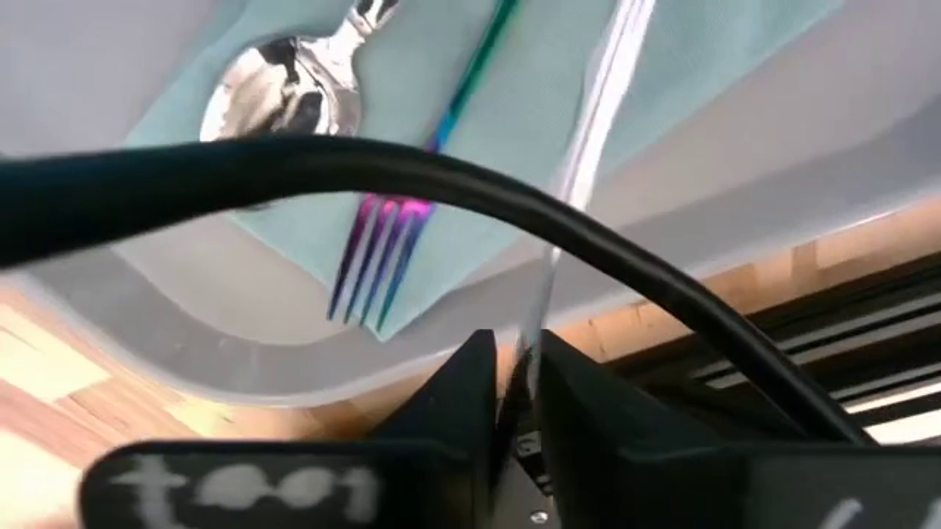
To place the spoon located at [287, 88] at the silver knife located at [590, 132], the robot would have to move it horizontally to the right in the image.
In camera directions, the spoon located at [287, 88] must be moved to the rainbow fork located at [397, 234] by 2.7 centimeters to the right, 4.1 centimeters down and 4.3 centimeters forward.
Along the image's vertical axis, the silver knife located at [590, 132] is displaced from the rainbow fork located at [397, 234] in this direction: up.
